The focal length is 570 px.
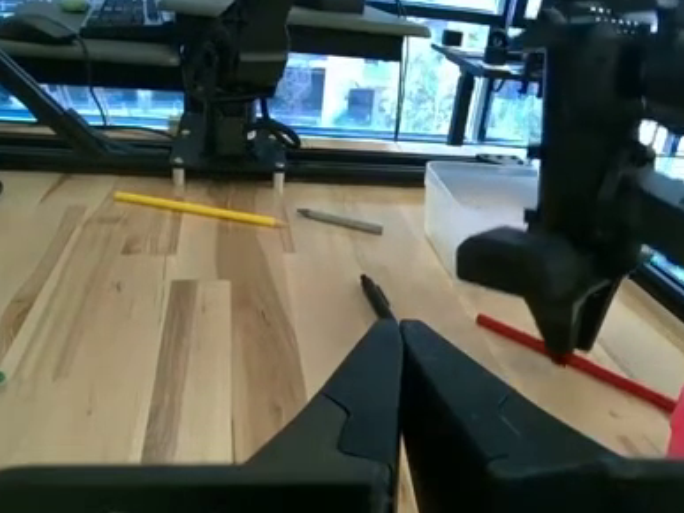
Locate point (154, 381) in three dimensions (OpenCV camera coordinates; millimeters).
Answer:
(-109, 72, 336)

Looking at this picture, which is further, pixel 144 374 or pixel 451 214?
pixel 451 214

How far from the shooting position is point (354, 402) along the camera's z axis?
0.072 metres

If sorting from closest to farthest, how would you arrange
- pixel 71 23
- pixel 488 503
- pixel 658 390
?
pixel 488 503 < pixel 658 390 < pixel 71 23

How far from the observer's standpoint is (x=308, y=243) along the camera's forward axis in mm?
520

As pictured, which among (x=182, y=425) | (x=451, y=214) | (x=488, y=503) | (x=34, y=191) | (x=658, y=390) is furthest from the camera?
(x=34, y=191)

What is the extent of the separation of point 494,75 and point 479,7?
1176 millimetres

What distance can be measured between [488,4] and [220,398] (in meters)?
3.470

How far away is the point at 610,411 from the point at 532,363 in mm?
57

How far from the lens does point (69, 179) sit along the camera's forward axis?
1.942 feet

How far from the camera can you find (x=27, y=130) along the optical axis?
0.653 metres

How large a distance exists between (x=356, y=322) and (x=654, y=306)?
0.876 feet

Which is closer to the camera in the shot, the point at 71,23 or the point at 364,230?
the point at 364,230

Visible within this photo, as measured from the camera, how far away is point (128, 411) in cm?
31.3

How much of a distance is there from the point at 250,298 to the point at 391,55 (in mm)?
710

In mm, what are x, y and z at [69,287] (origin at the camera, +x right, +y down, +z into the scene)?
(-195, 22, 412)

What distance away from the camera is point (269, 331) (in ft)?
1.291

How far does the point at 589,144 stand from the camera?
0.309 m

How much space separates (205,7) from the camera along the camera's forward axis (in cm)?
92.2

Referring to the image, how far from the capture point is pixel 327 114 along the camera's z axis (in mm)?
3411

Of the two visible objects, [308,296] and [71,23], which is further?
[71,23]

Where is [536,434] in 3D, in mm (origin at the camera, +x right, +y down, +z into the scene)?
(22, 20, 64)

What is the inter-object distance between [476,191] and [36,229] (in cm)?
41.1
